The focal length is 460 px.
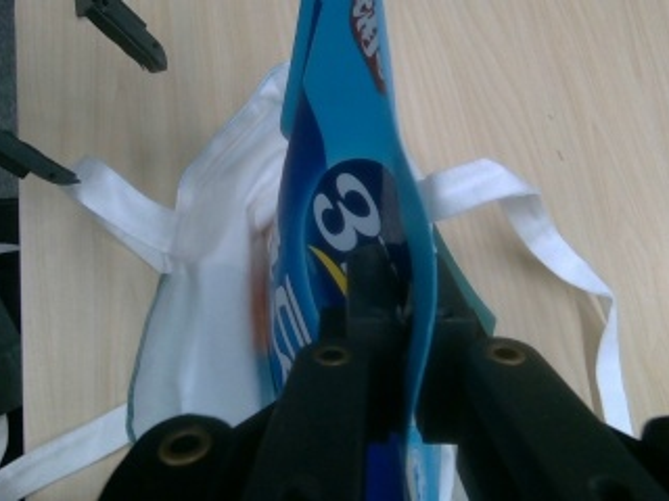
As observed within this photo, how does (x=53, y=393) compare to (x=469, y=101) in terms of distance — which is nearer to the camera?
(x=53, y=393)

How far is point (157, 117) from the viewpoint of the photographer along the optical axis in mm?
334

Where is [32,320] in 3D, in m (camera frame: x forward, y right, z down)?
(0.297, -0.194, 0.045)

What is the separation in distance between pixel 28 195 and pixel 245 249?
176 millimetres

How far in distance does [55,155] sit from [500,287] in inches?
12.92

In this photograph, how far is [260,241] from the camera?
0.26 m

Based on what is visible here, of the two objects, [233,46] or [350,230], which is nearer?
[350,230]

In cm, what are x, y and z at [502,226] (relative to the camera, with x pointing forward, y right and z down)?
(33.5, 12.6, -1.8)

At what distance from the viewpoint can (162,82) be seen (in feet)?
1.11

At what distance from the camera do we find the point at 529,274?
1.076ft

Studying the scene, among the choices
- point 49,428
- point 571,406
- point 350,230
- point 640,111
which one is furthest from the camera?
point 640,111

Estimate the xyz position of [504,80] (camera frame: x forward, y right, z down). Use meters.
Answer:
(0.363, 0.138, -0.138)

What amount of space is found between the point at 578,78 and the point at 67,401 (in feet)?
1.46

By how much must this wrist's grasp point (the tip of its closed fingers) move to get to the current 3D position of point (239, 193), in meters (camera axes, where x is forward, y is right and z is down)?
(0.154, -0.067, -0.040)

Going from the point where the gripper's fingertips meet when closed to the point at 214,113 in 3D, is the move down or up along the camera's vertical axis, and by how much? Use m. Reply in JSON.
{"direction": "up", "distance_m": 0.108}

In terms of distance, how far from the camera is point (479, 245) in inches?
13.02

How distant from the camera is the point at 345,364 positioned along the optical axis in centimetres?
6.9

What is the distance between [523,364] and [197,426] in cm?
4.8

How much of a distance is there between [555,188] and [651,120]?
0.11m

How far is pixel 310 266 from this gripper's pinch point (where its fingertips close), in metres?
0.03

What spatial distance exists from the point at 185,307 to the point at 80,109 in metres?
0.18

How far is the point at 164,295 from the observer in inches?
10.09

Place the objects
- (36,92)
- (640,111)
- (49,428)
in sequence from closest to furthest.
(49,428) → (36,92) → (640,111)

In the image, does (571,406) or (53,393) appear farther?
(53,393)

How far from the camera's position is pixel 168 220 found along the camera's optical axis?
0.24 m

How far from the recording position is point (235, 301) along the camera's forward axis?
9.61 inches

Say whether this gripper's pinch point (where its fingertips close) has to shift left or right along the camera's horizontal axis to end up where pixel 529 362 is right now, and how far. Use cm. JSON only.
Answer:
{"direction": "right", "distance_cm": 1.8}
